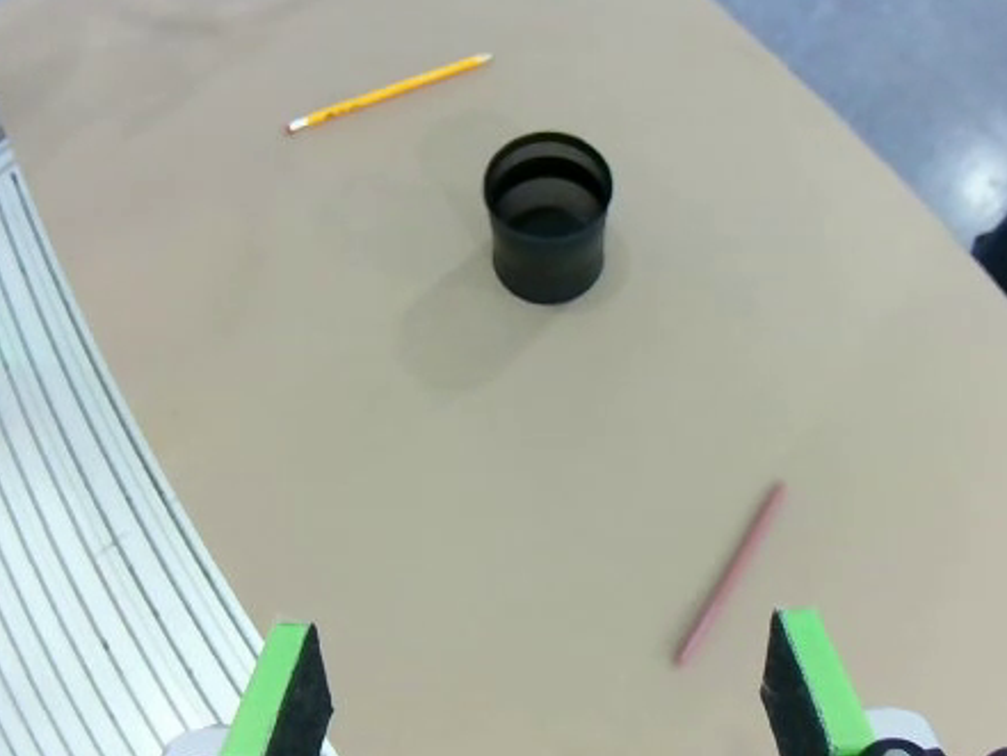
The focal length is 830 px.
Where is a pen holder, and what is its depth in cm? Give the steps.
Pixel: (549, 186)
Endpoints: (548, 133), (548, 302)
Apparent span = 302 - 133 = 169 px
Physical span ≈ 11.9 cm
Depth = focal length * physical span / apparent span = 830 * 11.9 / 169 = 58.4 cm
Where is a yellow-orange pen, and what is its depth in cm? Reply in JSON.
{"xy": [478, 60], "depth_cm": 65.9}
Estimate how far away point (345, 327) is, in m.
0.59
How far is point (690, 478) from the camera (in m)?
0.55
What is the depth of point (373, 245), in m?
0.61
